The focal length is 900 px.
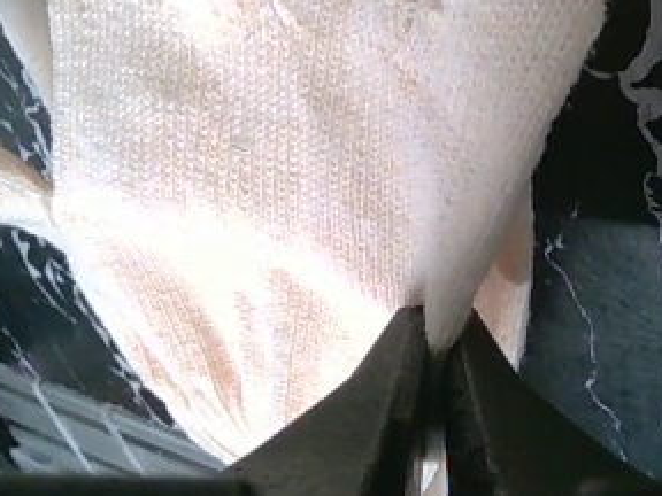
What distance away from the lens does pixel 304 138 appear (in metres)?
0.146

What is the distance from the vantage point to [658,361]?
0.162 meters

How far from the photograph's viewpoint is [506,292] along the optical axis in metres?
0.160

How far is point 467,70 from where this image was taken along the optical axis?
0.113 meters

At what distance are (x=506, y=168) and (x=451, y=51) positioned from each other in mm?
17

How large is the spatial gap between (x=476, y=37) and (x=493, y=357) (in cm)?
4.0

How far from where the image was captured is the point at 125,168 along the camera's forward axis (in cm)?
16.4

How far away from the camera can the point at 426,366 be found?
0.414 ft

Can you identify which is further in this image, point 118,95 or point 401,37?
point 118,95

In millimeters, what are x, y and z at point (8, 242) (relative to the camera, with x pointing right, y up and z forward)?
(-107, 2, 319)

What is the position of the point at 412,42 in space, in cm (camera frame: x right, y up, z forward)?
(1.1, 2.9, 12.5)

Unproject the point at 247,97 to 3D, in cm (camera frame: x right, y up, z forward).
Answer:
(-1.3, 2.4, 14.7)

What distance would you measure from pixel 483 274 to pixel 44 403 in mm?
320

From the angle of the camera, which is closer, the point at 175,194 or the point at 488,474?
the point at 488,474

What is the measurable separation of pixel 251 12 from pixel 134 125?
33 mm

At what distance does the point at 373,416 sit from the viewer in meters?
0.095

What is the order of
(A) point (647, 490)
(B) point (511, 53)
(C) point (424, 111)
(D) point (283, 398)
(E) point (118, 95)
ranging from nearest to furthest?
(A) point (647, 490) < (B) point (511, 53) < (C) point (424, 111) < (E) point (118, 95) < (D) point (283, 398)

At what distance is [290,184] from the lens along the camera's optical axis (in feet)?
0.495

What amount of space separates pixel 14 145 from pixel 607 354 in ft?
0.596

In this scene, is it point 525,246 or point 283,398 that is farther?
point 283,398

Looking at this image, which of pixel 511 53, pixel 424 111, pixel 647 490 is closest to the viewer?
pixel 647 490

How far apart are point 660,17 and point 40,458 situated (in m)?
0.414

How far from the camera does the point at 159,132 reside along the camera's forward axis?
0.158 m
